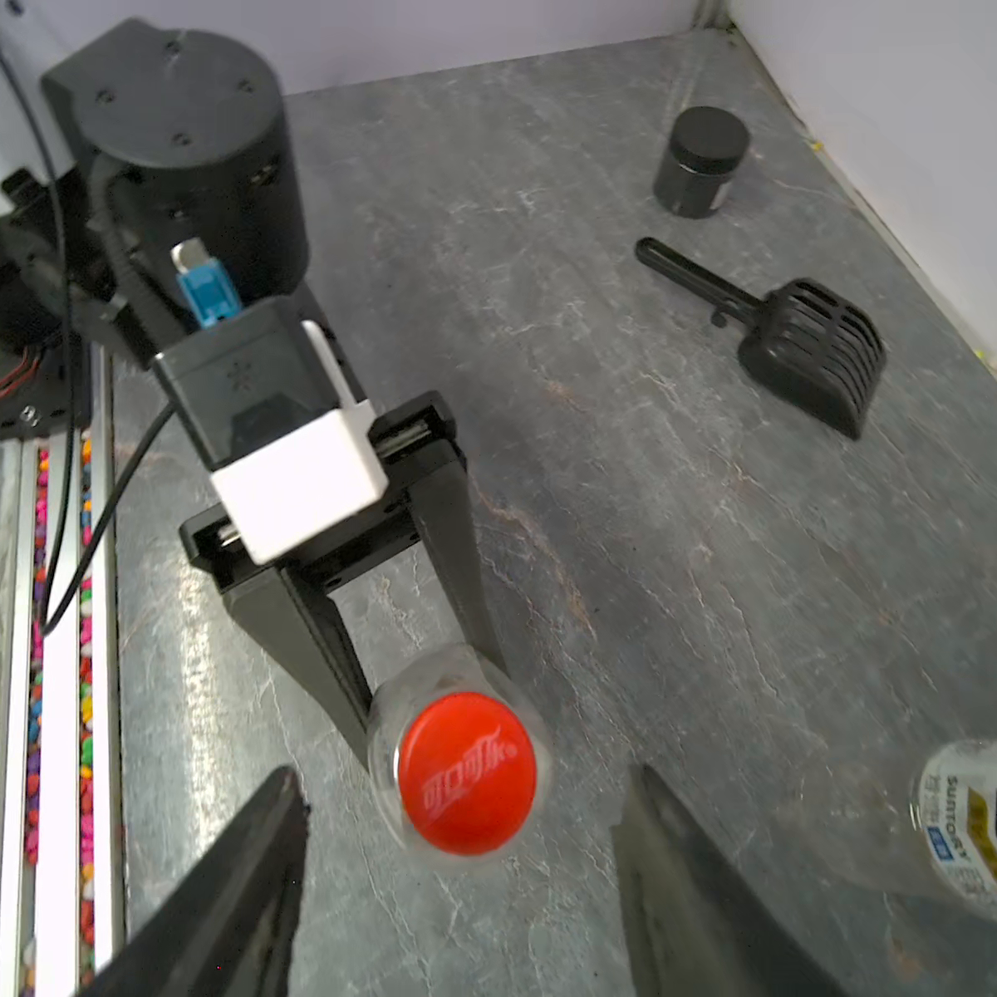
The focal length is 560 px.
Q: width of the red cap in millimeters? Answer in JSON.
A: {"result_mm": 30}
